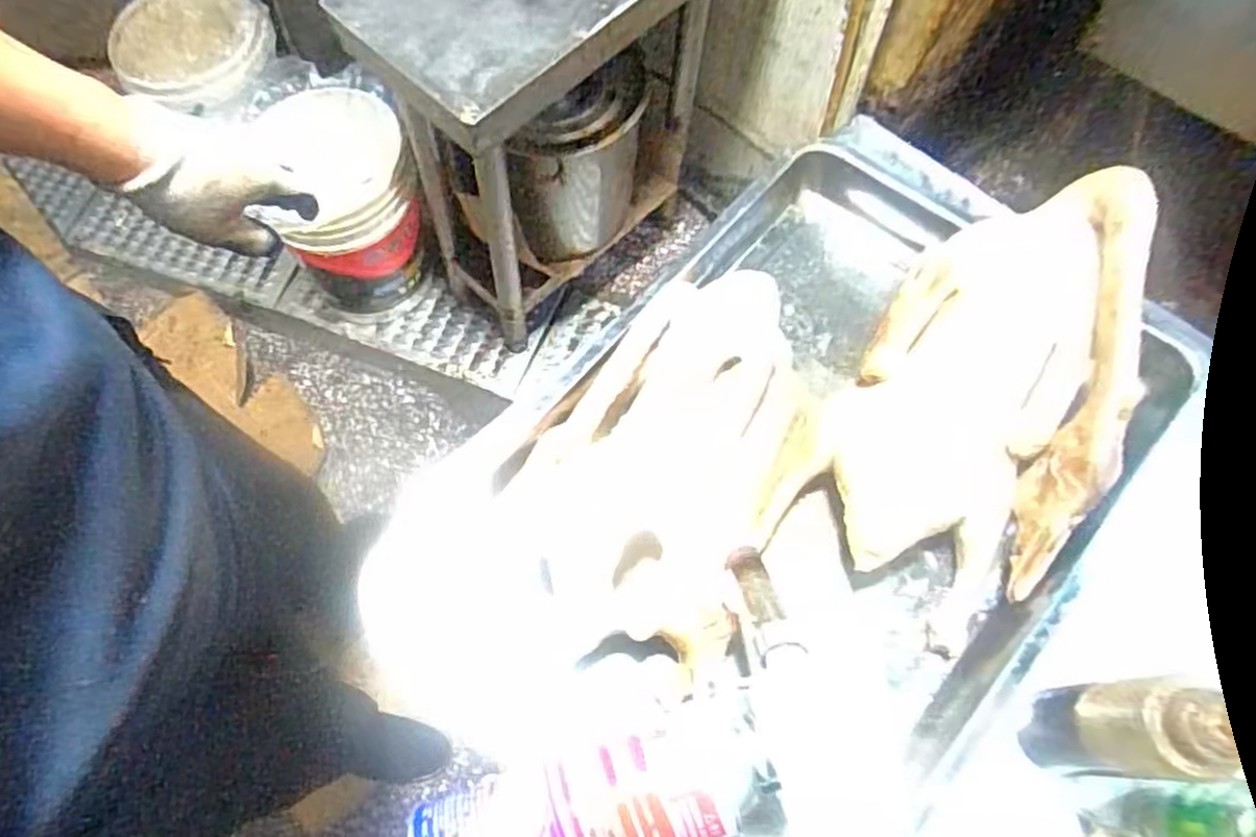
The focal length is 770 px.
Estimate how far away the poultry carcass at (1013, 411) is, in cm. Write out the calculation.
Edge pixels: (1149, 177), (854, 568)
True span ≈ 38.0 cm
Span in the image = √((1149 − 854)² + (568 − 177)²) = 490 px
Depth = focal length × true span ÷ span in the image = 770 × 38.0 ÷ 490 = 59.7 cm
